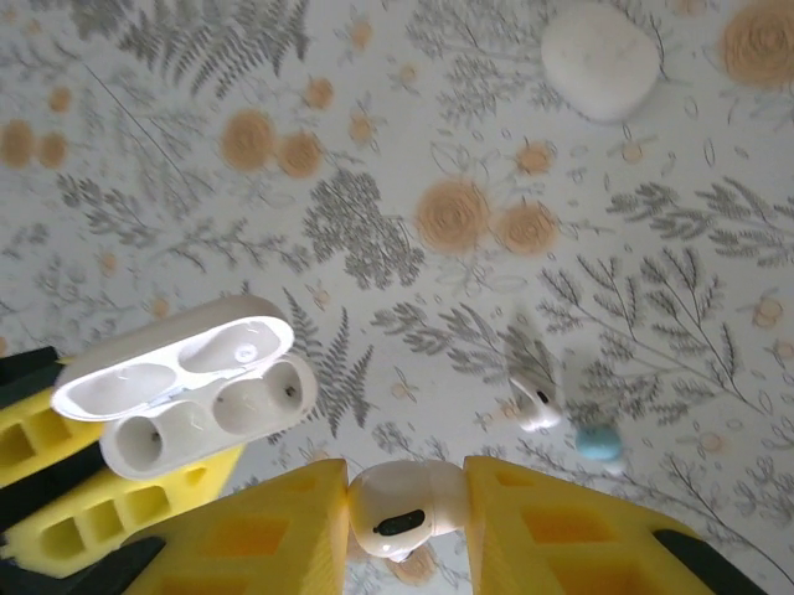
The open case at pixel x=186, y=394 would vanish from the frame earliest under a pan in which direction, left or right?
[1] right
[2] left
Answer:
1
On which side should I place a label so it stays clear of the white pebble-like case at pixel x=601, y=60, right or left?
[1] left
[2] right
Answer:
1
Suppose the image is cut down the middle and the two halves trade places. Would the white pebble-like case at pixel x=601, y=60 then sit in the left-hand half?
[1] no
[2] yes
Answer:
2
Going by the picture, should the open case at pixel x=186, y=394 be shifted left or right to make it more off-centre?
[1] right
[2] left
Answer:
2
